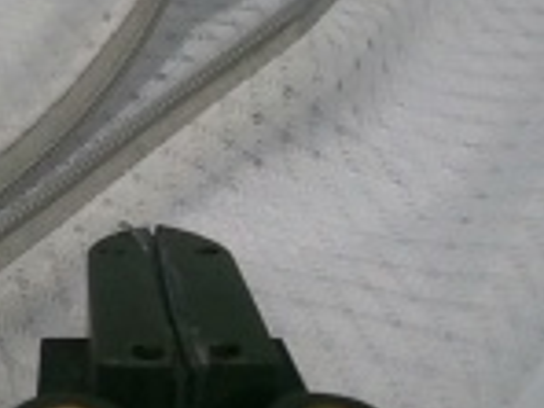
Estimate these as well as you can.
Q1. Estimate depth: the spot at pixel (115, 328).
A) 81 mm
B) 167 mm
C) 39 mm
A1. A

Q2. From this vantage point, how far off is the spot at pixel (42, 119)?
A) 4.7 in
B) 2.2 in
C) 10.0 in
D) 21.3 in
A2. A

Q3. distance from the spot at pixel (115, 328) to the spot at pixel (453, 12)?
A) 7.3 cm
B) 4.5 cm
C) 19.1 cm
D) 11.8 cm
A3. D

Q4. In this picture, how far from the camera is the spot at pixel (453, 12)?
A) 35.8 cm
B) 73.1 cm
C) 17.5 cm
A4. C

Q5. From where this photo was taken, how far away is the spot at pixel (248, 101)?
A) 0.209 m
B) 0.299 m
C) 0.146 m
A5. C

